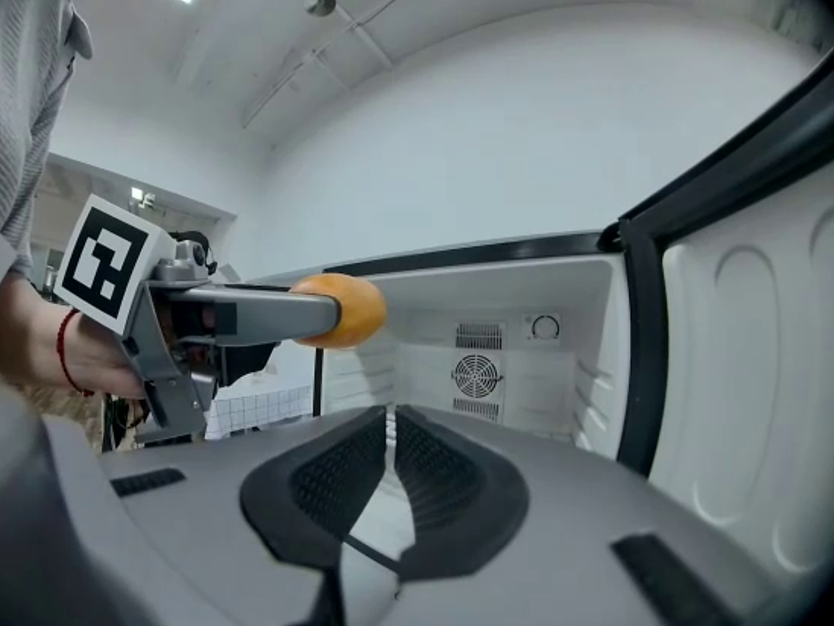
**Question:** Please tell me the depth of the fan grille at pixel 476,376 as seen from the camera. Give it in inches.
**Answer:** 15.9 inches

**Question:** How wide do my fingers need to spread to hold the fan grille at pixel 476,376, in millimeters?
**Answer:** 80 millimeters

